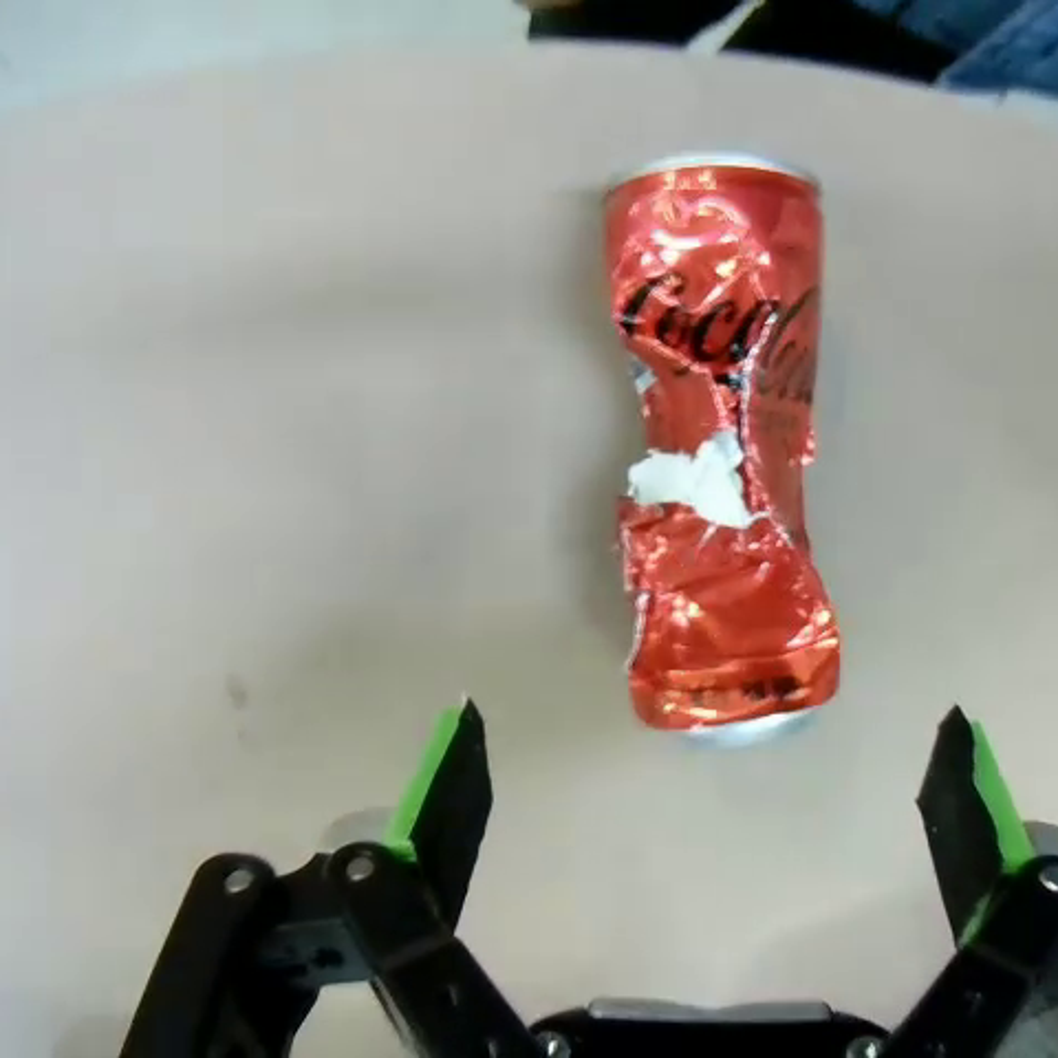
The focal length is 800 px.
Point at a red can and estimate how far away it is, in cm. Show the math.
Position in the image: (717, 452)
Opposite edges: (710, 157), (734, 723)
Size in pixels = sqrt((734 - 710)^2 + (723 - 157)^2) = 567 px
Actual size: about 12.2 cm
Distance from the camera = focal length * actual size / size in pixels = 800 * 12.2 / 567 = 17.2 cm
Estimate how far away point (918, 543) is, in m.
0.230
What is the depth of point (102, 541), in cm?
17.7
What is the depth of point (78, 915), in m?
0.189
